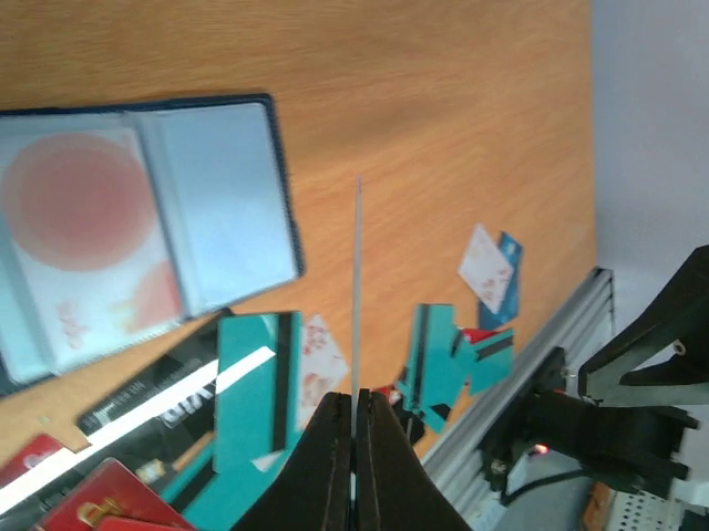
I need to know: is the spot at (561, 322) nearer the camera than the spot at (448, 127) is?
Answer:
No.
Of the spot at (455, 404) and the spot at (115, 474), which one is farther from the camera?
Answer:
The spot at (455, 404).
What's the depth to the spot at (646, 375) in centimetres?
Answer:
17.4 cm.
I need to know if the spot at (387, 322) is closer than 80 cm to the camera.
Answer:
Yes.
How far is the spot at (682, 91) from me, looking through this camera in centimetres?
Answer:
52.4 cm.
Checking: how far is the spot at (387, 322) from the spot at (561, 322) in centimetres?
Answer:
34.5 cm.
